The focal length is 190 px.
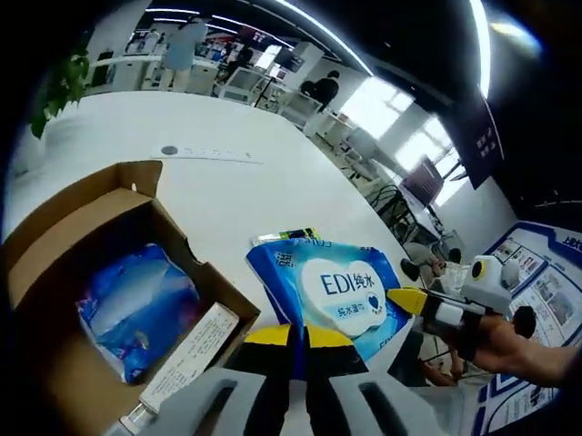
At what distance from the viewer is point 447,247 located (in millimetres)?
2307

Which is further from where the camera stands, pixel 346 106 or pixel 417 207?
pixel 346 106

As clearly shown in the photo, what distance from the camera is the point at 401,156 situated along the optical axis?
11.604 ft

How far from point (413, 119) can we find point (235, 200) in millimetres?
4654

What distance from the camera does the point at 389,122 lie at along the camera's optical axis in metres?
3.481

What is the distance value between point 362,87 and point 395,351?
17.403 feet

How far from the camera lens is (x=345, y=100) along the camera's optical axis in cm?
385.8

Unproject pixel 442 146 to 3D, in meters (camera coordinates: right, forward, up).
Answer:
(3.056, 2.923, 1.928)

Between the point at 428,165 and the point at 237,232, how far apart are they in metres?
0.998

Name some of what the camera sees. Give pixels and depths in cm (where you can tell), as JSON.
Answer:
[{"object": "open cardboard shoe box", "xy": [55, 227]}, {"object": "white tube", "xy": [186, 356], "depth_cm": 10.6}, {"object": "blue soft pack", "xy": [136, 313]}]

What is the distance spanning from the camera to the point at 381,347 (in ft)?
0.453

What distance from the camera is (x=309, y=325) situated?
0.338 ft

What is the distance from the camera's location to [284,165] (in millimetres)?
540

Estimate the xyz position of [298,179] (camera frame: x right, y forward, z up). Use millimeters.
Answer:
(-3, 532, 163)

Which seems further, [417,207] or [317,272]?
[417,207]

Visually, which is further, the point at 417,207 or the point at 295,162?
the point at 417,207

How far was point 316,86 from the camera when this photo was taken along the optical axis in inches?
82.60

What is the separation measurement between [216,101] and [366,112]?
432.4 centimetres
